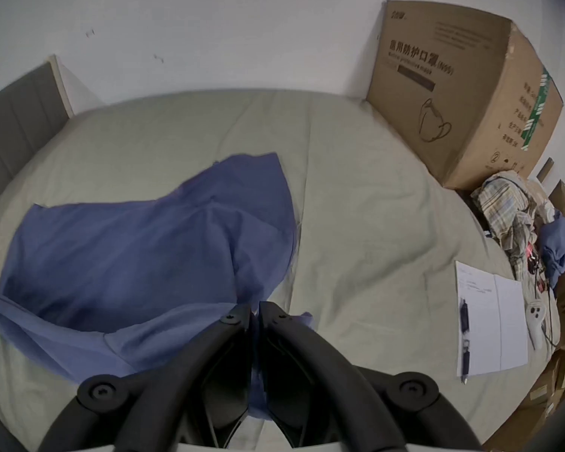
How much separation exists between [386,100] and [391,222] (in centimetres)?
61.7

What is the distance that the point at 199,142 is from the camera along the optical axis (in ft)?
1.51

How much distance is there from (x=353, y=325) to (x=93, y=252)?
40.1 centimetres

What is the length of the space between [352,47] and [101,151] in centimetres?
99.8

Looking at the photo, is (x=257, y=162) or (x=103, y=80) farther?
(x=103, y=80)

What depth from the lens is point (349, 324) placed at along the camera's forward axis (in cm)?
24.9

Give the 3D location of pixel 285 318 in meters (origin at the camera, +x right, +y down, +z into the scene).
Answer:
(0.002, 0.041, 0.090)

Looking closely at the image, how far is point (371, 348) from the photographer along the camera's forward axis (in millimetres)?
231

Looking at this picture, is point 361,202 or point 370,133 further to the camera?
point 370,133

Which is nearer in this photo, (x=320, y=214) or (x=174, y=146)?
(x=320, y=214)

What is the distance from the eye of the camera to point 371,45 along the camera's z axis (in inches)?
25.09

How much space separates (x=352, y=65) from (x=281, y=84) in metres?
0.33

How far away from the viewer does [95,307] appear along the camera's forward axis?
203 millimetres

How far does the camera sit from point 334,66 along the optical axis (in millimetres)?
724

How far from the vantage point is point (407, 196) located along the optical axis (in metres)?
0.42

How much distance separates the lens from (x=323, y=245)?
1.046ft

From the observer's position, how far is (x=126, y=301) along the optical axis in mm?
222

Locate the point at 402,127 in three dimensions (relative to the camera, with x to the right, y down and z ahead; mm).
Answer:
(429, -333, 624)

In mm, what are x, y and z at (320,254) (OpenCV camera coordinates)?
(56, 42, 309)

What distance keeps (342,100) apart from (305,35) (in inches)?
12.18

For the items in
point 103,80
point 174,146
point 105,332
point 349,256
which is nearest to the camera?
point 105,332

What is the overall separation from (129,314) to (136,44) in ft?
3.28

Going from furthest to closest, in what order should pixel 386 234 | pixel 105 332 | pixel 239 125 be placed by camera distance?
pixel 239 125
pixel 386 234
pixel 105 332
